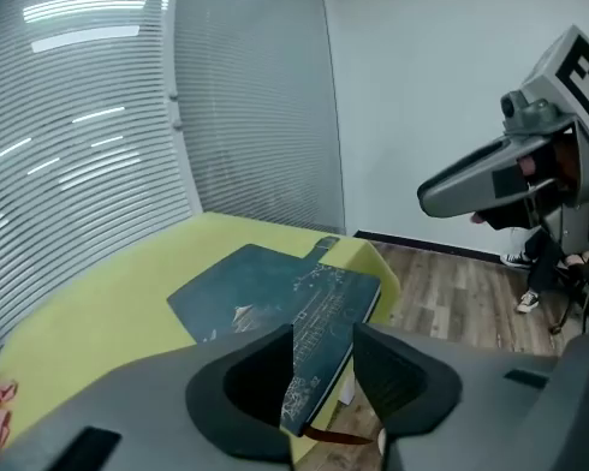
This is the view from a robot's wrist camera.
> Could you estimate how far the point at (314, 260) is from the camera, in cm? Roughly is fine. Number only.
23
> Distance between the point at (447, 179) and the point at (370, 261) please
I need it in cm. Roughly is fine. Number only.
17
> What distance is the point at (293, 300) from the camera at, in cm? Roughly is fine. Number only.
16
